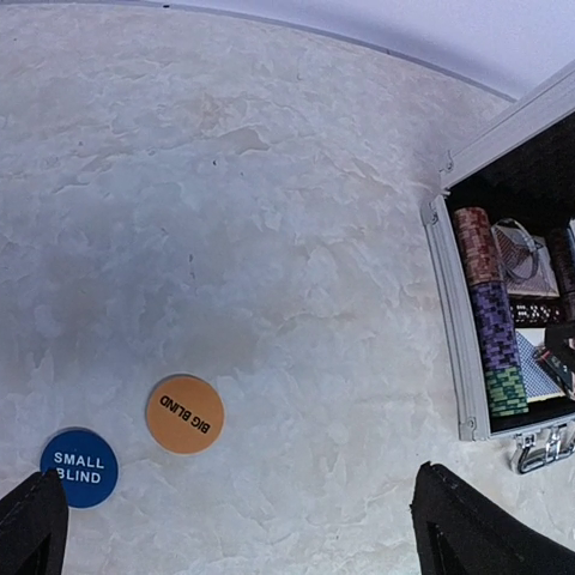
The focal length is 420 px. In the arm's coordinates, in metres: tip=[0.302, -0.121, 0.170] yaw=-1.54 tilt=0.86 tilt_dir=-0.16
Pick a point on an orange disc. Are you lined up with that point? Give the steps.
Orange disc: at (185, 412)
Spot straight below the gripper: (179, 470)
Gap right in the image ≈ 0.003 m
Gap up in the image ≈ 0.037 m
Image right, in the arm's axes = (cos(yaw), sin(yaw)) = (cos(-1.54), sin(-1.54)) = (0.031, -1.000)
Image up, in the arm's axes = (-sin(yaw), cos(yaw)) = (1.000, 0.031)
Move = gap right · image right + gap up · image up = 0.003 · (0.031, -1.000) + 0.037 · (1.000, 0.031) = (0.037, -0.002) m
Goal = tip + move = (0.302, -0.121) + (0.037, -0.002) = (0.339, -0.123) m
Distance to move = √(0.037² + (-0.002)²) = 0.037 m
Lined up (within 0.02 m)? 0.037 ≥ 0.02, so no
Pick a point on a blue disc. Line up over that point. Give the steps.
Blue disc: at (83, 460)
Spot straight below the gripper: (179, 470)
Gap right in the image ≈ -0.059 m
Gap up in the image ≈ 0.004 m
Image right, in the arm's axes = (cos(yaw), sin(yaw)) = (cos(-1.54), sin(-1.54)) = (0.031, -1.000)
Image up, in the arm's axes = (-sin(yaw), cos(yaw)) = (1.000, 0.031)
Move = gap right · image right + gap up · image up = -0.059 · (0.031, -1.000) + 0.004 · (1.000, 0.031) = (0.002, 0.059) m
Goal = tip + move = (0.302, -0.121) + (0.002, 0.059) = (0.304, -0.062) m
Distance to move = √(0.002² + 0.059²) = 0.059 m
Already lined up (within 0.02 m)? 0.059 ≥ 0.02, so no
